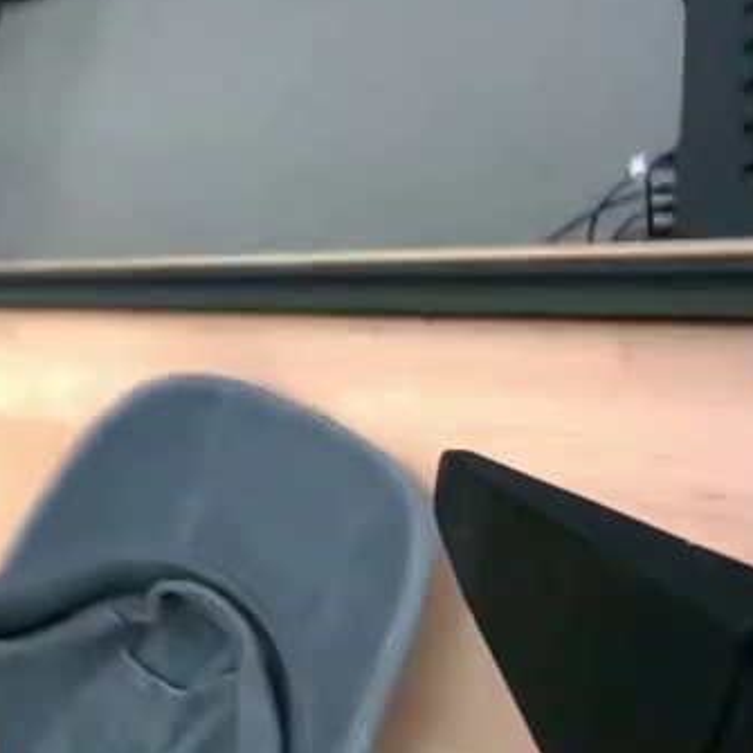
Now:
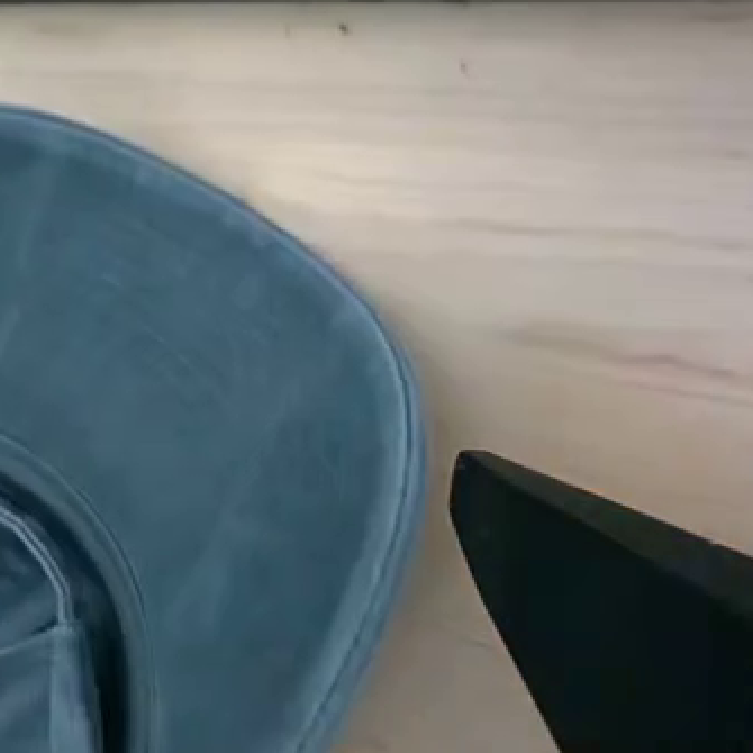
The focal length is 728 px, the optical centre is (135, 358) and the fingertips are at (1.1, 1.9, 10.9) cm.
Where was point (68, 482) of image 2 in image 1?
[244, 580]
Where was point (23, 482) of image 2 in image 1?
[218, 581]
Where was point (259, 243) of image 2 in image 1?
[341, 442]
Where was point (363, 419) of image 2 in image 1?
[399, 528]
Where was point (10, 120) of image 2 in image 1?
[203, 383]
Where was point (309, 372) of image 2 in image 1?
[375, 505]
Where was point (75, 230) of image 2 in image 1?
[241, 441]
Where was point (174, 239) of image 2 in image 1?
[296, 443]
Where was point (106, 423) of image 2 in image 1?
[264, 545]
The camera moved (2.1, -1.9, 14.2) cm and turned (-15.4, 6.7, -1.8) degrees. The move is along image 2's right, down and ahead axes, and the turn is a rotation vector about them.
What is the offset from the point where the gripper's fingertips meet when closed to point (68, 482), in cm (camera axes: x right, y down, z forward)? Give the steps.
Same point in image 1: (244, 580)
Lens distortion: small
Corrected for the turn = (244, 580) rotated by (15.4, -6.7, 1.8) degrees = (151, 378)
Shift in y = 378 - 482 = -104 px
Pixels from centre = 378 - 358 = 20 px
Depth = (focal length * move down - pixels from centre * move ahead) / shift = (728 * (-1.9) - 20 * 14.2) / (-104) = (-1383.2 - 284) / (-104) = -1667.2 / (-104) = 16.0 cm
Right of the camera = (x - centre x) * depth / focal length = (68 - 135) * 16.0 / 728 = -1.5 cm
Down from the camera = (y - centre y) * depth / focal length = (482 - 358) * 16.0 / 728 = 2.7 cm
Offset = (right, down, depth) - fingertips = (-1.5, 2.7, 16.0) - (1.1, 1.9, 10.9) = (-2.6, 0.8, 5.1) cm
Between the fingers? no
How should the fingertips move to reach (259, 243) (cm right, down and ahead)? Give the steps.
Same point in image 1: (341, 442)
Lens distortion: small
Corrected for the turn = (341, 442) rotated by (15.4, -6.7, 1.8) degrees = (252, 250)
Shift in x = 252 - 259 = -7 px, too small to triangulate
Depth by eye ≈ 14.7 cm
Right of the camera = (x - centre x) * depth / focal length = (259 - 135) * 14.7 / 728 = 2.5 cm
Down from the camera = (y - centre y) * depth / focal length = (243 - 358) * 14.7 / 728 = -2.3 cm
Offset = (right, down, depth) - fingertips = (2.5, -2.3, 14.7) - (1.1, 1.9, 10.9) = (1.4, -4.2, 3.8) cm
Between the fingers? no
